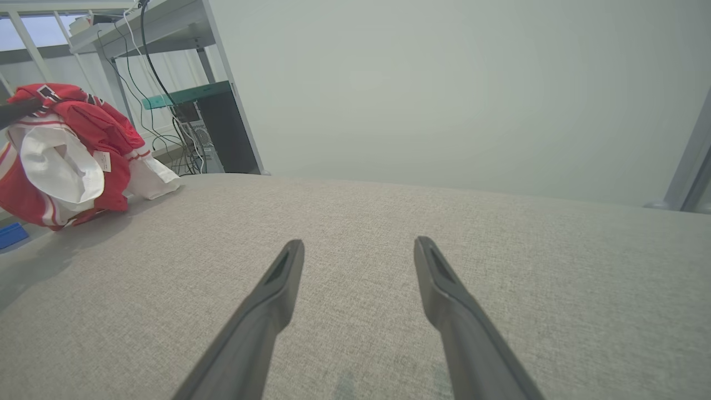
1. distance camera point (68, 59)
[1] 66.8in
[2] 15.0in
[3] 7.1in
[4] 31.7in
[1]
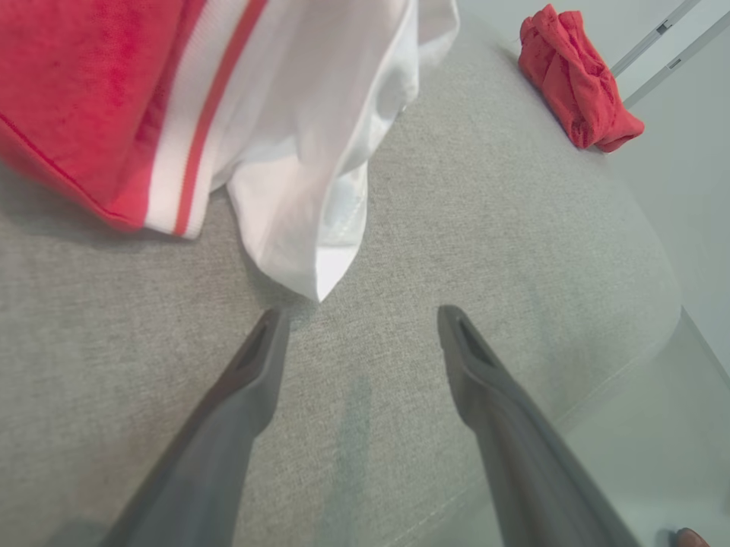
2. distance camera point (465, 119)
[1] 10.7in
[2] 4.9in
[1]
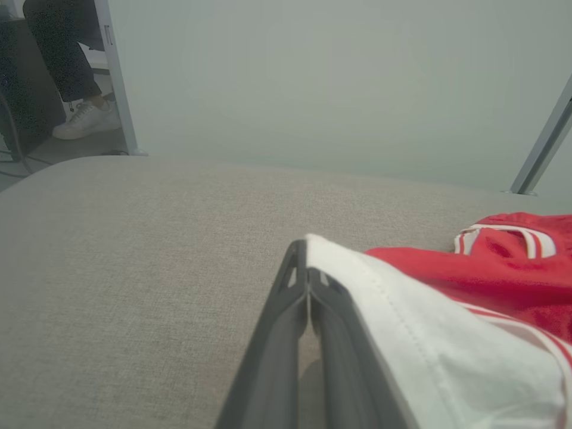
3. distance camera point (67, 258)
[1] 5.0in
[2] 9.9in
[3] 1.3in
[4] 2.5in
[2]
